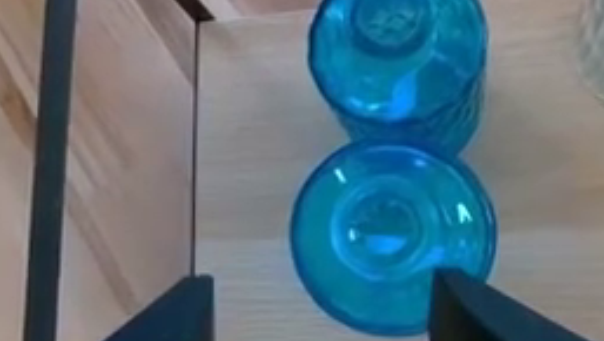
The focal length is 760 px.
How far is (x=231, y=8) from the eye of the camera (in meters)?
0.43

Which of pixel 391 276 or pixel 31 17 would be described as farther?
pixel 31 17

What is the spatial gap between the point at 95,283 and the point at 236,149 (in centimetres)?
12.0

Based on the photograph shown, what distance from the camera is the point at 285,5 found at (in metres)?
0.42

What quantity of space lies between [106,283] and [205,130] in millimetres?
109

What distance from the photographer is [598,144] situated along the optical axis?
33.3cm

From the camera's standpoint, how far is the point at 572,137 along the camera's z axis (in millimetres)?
336

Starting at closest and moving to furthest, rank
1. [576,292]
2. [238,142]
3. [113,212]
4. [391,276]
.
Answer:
[391,276] < [576,292] < [238,142] < [113,212]

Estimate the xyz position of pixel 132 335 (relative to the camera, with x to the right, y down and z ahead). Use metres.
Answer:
(-0.018, 0.018, 0.082)

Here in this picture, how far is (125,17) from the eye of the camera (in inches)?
17.47

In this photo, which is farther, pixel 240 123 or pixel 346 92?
pixel 240 123

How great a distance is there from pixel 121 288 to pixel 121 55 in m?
0.13

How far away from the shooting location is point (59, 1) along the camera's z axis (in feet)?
0.80

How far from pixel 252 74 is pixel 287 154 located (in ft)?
0.15

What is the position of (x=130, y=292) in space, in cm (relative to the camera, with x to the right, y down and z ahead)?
(-9.3, 6.6, 41.0)

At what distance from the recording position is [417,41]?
253mm

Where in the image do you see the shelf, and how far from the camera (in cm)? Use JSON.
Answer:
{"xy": [591, 259], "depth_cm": 32.4}

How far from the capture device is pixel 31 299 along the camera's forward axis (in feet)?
0.74
